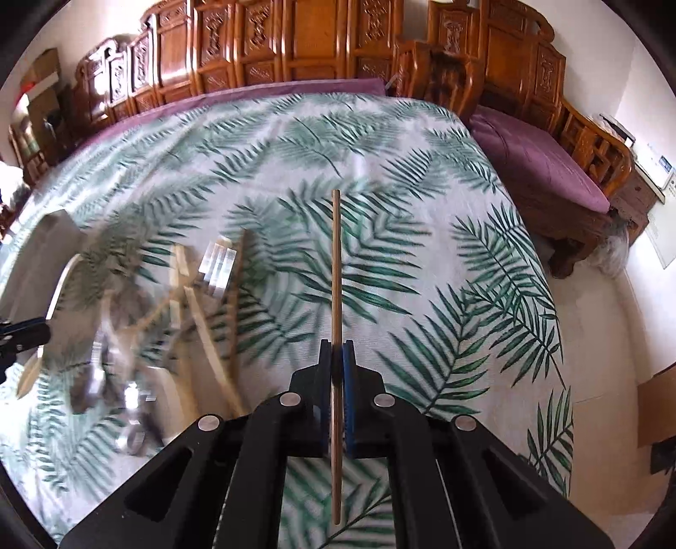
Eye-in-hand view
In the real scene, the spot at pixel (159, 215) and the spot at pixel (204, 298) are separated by 14.0 cm, point to point.
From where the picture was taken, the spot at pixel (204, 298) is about 17.8 cm away.
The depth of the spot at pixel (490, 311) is 17.6 cm.
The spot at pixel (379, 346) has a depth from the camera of 16.3 cm.
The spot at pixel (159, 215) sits 23.2 cm from the camera.
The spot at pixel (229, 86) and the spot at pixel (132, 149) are 81.3 cm apart.
